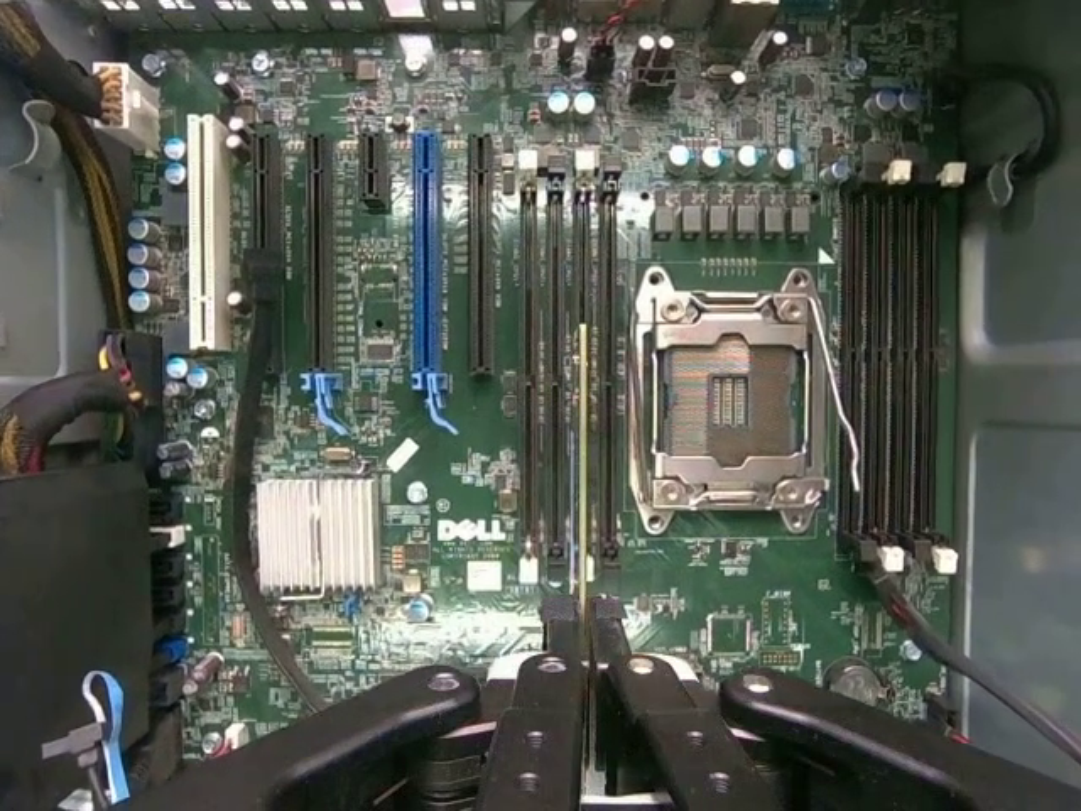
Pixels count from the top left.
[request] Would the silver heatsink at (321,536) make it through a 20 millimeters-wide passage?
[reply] No.
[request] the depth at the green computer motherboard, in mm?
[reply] 252 millimeters.
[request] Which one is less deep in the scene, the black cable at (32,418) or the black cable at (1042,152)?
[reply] The black cable at (32,418).
